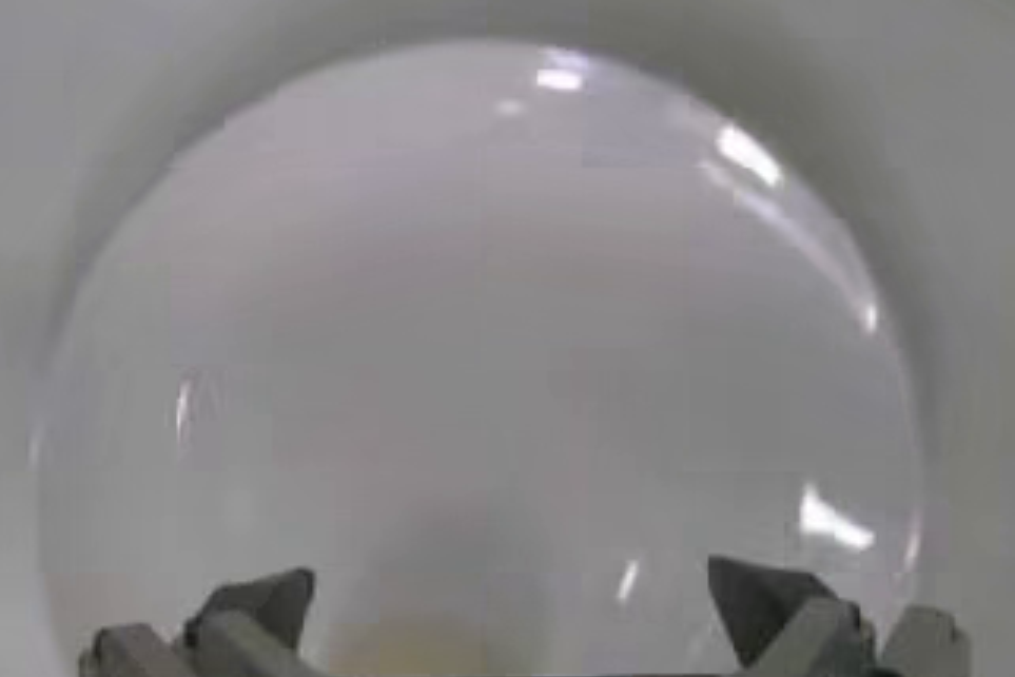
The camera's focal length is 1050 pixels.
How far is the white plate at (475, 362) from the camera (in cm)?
36.7
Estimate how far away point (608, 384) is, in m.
0.390
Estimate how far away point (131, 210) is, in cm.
37.7
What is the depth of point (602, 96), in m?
0.364
